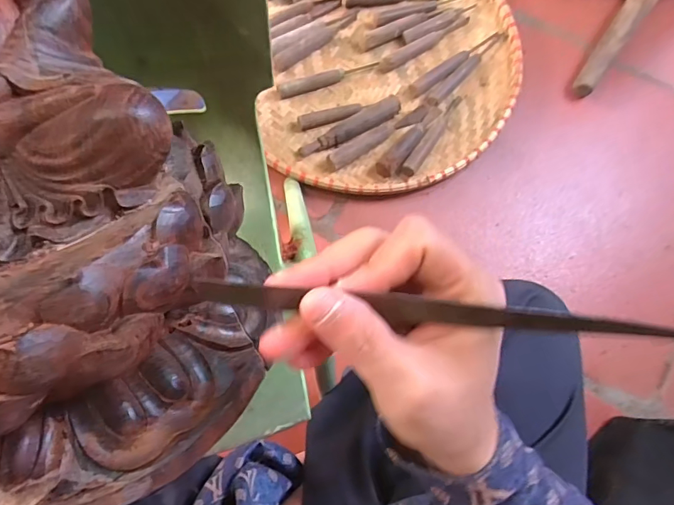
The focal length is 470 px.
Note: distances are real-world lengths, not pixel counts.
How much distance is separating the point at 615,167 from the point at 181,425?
2.387 feet

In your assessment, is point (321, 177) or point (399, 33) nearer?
point (321, 177)

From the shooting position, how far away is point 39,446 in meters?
0.210

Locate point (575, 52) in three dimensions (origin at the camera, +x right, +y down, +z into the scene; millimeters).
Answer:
(366, -311, 789)

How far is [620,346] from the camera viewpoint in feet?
2.166

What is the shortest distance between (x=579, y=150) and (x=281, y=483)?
645 millimetres

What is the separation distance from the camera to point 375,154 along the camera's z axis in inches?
28.49

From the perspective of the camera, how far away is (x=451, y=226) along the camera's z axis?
711mm

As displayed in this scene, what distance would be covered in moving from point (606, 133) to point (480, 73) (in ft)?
0.677

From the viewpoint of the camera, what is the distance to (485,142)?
2.378ft

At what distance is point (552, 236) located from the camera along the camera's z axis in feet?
2.341

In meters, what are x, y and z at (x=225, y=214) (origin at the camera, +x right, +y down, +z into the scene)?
(-0.060, -0.020, 0.245)

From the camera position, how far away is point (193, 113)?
40.0 centimetres

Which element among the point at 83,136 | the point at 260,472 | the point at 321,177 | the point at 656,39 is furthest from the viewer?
the point at 656,39

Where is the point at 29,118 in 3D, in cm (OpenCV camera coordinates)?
(-14.1, -6.1, 20.4)

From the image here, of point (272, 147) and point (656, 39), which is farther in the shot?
point (656, 39)

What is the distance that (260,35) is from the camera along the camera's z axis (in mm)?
312

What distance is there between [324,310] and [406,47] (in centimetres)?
70.0

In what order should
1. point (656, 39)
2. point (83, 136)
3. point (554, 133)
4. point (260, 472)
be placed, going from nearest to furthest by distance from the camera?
point (83, 136) → point (260, 472) → point (554, 133) → point (656, 39)

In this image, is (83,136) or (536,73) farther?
(536,73)

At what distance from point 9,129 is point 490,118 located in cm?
68.0

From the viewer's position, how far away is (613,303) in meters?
0.692

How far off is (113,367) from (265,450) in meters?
0.321
